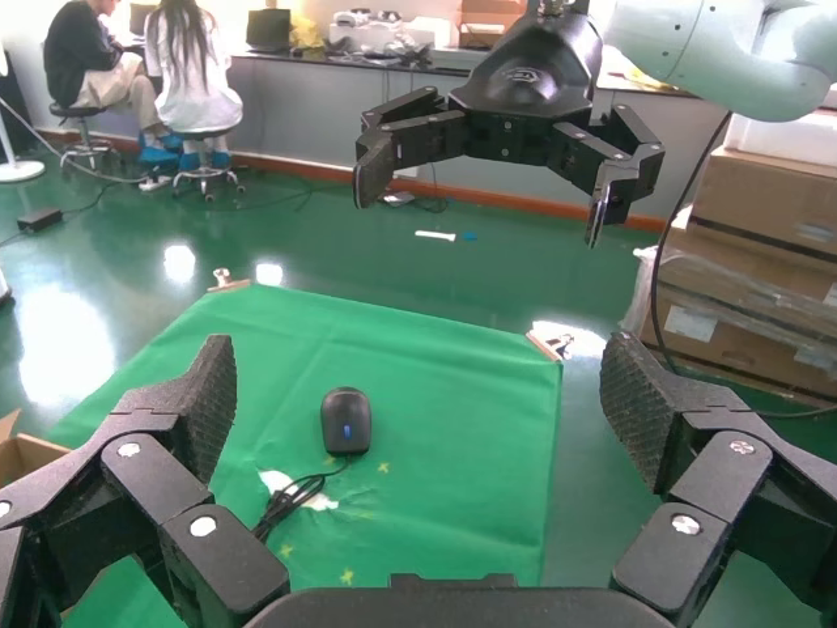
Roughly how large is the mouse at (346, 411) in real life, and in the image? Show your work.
True span ~ 8.1 cm
Opposite edges: (346, 387), (346, 455)
Apparent span = 455 - 387 = 68 px
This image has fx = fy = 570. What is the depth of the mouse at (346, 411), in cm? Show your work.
Distance = focal length * true span / apparent span = 570 * 8.1 / 68 = 67.9 cm
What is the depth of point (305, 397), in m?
0.759
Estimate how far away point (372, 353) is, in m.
0.843
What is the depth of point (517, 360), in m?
0.846
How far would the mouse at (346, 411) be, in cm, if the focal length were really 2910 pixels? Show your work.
Distance = focal length * true span / apparent span = 2910 * 8.1 / 68 = 346.6 cm
